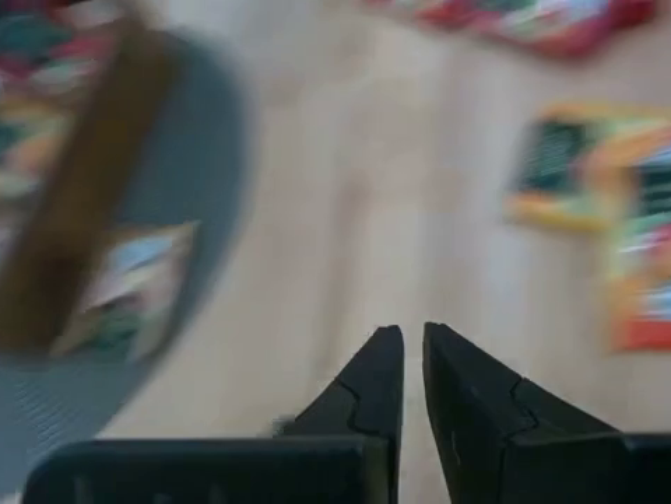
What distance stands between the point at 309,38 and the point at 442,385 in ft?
0.937

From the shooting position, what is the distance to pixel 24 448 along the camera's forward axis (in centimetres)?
25.1

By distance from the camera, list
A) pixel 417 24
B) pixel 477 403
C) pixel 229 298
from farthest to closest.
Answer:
1. pixel 417 24
2. pixel 229 298
3. pixel 477 403

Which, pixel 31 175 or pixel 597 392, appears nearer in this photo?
pixel 597 392

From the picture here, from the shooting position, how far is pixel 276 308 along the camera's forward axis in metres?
0.227

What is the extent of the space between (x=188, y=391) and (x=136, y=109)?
0.644 ft

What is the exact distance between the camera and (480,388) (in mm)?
69

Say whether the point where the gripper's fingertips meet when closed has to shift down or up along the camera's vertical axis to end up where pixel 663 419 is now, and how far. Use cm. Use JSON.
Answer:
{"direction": "down", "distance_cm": 3.7}

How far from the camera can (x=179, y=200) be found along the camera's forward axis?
284 millimetres

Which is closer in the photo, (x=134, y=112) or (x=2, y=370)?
(x=2, y=370)

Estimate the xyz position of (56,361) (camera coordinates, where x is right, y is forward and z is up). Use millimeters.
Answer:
(-157, 264, -62)

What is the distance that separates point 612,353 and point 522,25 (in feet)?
0.559

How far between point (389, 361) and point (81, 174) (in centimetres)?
26.2

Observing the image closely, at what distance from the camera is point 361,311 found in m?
0.209

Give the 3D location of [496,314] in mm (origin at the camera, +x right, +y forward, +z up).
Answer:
(67, 184, -26)

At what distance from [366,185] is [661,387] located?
0.510 feet

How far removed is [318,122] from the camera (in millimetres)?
272

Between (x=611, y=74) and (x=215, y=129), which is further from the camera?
(x=215, y=129)

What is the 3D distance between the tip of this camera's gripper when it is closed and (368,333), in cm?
9.6

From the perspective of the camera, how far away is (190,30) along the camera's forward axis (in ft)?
1.204

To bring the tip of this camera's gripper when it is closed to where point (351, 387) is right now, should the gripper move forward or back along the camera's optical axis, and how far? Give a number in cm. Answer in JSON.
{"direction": "back", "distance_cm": 3.7}

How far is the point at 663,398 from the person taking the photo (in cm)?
15.0

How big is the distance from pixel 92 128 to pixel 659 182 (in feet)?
0.997

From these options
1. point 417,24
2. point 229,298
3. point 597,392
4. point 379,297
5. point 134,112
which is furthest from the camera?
point 134,112

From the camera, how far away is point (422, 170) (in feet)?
0.750

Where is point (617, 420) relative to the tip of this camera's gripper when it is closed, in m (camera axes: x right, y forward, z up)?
(0.082, 0.044, -0.039)

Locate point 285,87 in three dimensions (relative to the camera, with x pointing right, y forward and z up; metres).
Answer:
(-0.032, 0.296, 0.106)
